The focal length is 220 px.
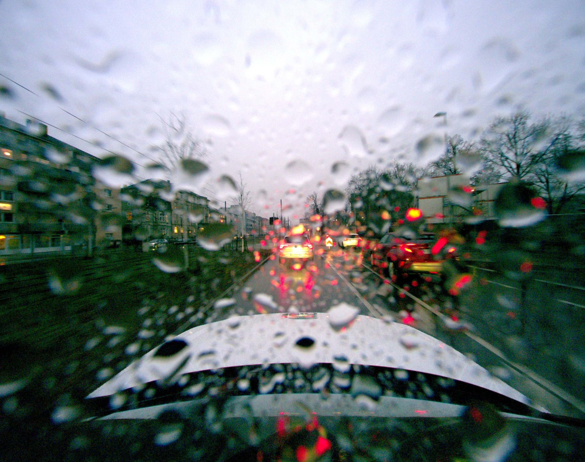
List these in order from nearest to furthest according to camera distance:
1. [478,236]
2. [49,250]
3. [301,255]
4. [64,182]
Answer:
[301,255]
[478,236]
[49,250]
[64,182]

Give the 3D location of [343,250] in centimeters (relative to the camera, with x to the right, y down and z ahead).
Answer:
(391, 168, 1817)

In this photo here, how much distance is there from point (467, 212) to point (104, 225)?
5951cm

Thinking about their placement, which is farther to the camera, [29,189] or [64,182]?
[64,182]

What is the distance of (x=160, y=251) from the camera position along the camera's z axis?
76.7ft

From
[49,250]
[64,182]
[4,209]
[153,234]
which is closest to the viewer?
[4,209]

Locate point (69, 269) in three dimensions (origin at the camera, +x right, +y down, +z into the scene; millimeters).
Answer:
(-12226, 2116, 11767)

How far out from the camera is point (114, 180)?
42918 mm

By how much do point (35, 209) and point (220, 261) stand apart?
120 feet

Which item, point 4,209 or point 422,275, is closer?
point 422,275

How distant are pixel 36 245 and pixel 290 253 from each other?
4248cm

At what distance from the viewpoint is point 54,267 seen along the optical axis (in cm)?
1269

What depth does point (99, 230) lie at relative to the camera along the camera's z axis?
39.3 metres

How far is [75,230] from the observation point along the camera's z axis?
3517 centimetres

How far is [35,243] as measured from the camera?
31284mm

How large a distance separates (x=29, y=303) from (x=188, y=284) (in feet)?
11.8

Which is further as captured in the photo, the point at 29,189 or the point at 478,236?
the point at 29,189

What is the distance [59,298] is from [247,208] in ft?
39.3

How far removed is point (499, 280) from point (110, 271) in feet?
49.7

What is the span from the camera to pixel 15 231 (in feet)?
94.2

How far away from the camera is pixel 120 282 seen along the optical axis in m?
7.51

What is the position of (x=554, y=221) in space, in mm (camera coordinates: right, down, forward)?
(16343, -520, 13867)

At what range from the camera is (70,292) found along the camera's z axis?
6128 millimetres
